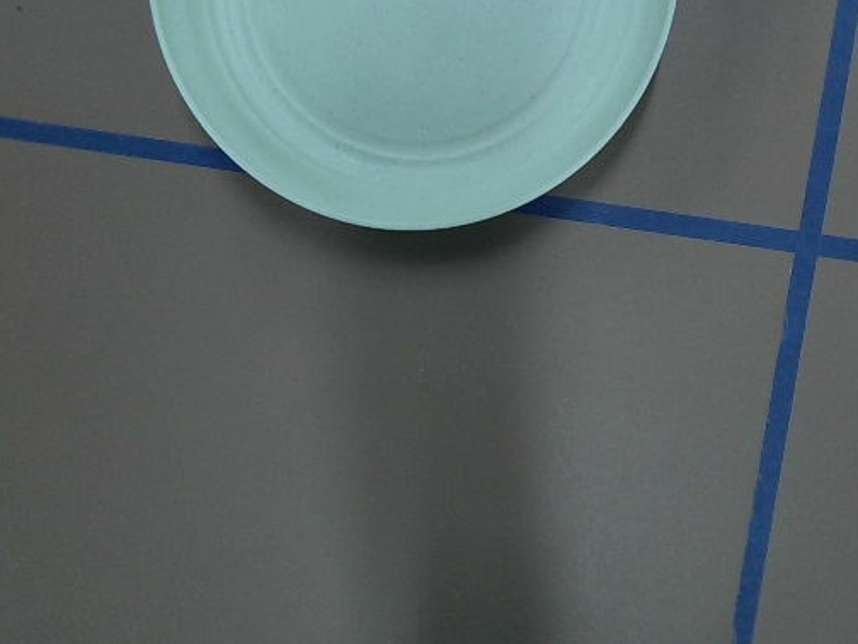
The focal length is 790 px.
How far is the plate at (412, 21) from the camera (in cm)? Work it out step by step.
Actual size ~ 22.1 cm
Opposite edges: (155, 28), (669, 28)
Size in pixels = 669 - 155 = 514 px
Distance = focal length * actual size / size in pixels = 790 * 22.1 / 514 = 34.0 cm
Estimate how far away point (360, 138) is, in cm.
36.0
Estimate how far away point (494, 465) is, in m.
0.37
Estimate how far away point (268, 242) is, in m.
0.37
